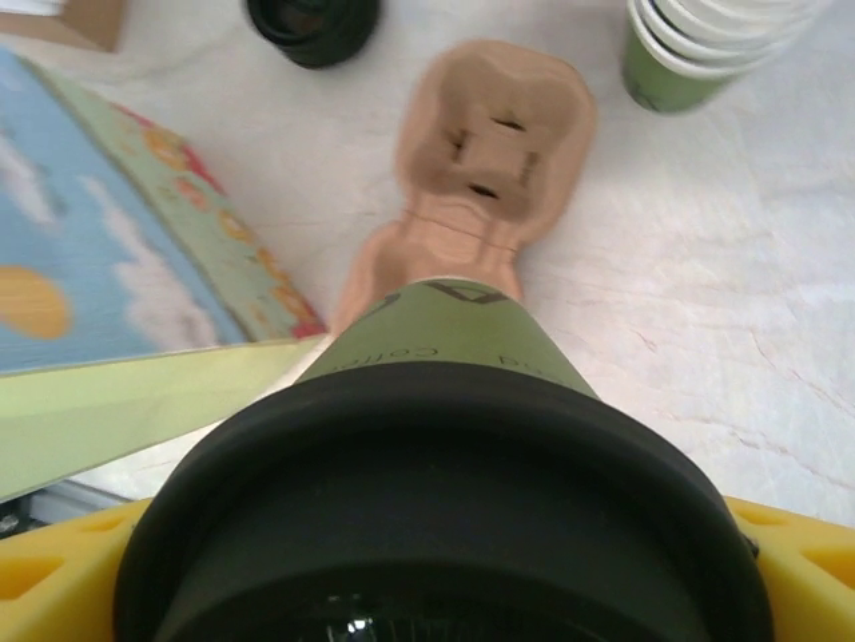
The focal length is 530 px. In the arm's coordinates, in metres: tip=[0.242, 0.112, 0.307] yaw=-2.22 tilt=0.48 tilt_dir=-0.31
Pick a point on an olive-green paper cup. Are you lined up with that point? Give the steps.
Olive-green paper cup: pixel (440, 335)
Where the gripper would land: (429, 521)
Offset right in the picture ≈ 0.002 m
Offset up in the picture ≈ 0.033 m
Picture right, in the arm's axes = (cos(yaw), sin(yaw)) = (cos(-2.22), sin(-2.22)) = (-0.605, -0.797)
Picture up, in the arm's axes = (-sin(yaw), cos(yaw)) = (0.797, -0.605)
Move = offset right × picture right + offset up × picture up = 0.002 × (-0.605, -0.797) + 0.033 × (0.797, -0.605) = (0.025, -0.022) m
Target = tip + move = (0.242, 0.112) + (0.025, -0.022) = (0.267, 0.090) m
Distance to move = √(0.025² + (-0.022)²) = 0.033 m
Lined up (within 0.02 m)? 0.033 ≥ 0.02, so no
